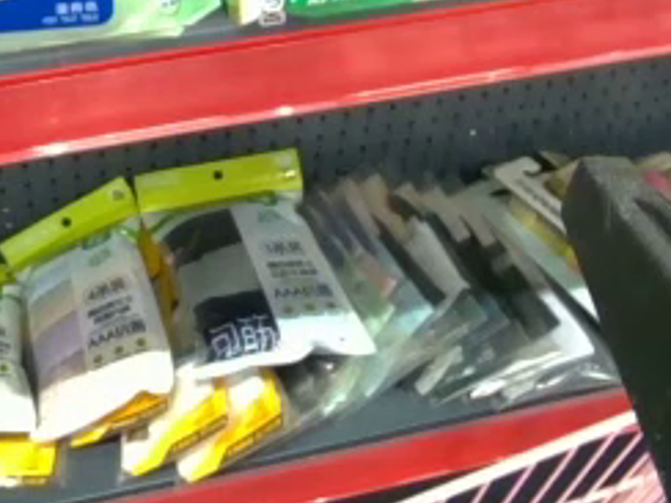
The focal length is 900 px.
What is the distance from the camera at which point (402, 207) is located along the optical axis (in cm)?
102.1

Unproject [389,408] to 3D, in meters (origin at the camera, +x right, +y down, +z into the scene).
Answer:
(0.052, 0.159, 0.948)

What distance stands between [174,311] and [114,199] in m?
0.13

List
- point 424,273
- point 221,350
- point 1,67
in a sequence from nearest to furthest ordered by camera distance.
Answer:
point 1,67, point 221,350, point 424,273

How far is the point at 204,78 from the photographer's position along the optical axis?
1.447 ft

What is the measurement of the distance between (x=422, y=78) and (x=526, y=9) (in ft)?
0.20

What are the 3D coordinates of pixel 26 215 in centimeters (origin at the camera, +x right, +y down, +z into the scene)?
(-29.1, -3.3, 82.1)

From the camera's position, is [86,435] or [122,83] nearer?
[122,83]

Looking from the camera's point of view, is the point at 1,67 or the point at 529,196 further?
the point at 529,196

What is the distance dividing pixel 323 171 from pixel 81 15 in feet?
1.86

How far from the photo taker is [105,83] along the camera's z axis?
420mm

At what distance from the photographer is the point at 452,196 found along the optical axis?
3.434 feet

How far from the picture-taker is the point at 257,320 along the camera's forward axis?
2.632 ft

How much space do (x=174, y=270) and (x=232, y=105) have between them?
37.0 cm

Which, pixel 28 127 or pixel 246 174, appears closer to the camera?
pixel 28 127

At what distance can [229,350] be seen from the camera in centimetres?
78.4

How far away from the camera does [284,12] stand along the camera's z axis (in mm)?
443

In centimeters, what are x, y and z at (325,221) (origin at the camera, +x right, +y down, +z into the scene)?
(-1.1, -3.1, 94.0)

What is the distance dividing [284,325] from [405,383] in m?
0.21

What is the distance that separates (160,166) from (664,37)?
1.550 feet

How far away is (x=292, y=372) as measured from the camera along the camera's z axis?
849mm

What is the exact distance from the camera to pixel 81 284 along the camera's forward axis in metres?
0.77

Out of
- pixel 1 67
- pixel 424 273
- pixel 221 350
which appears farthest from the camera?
pixel 424 273
